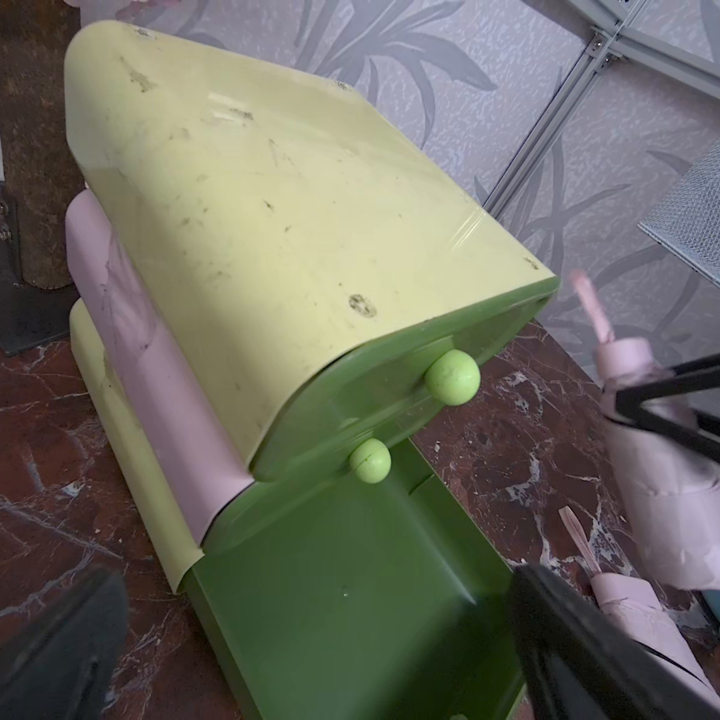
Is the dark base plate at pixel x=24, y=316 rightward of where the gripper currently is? nope
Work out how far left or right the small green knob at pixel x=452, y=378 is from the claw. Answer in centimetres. 6.0 cm right
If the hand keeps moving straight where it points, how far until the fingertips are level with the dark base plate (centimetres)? 25.3 cm
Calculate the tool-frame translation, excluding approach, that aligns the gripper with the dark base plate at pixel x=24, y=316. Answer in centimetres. 24.3 cm left, 3.5 cm down
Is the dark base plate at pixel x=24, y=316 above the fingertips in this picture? yep
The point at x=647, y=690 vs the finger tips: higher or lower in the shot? lower
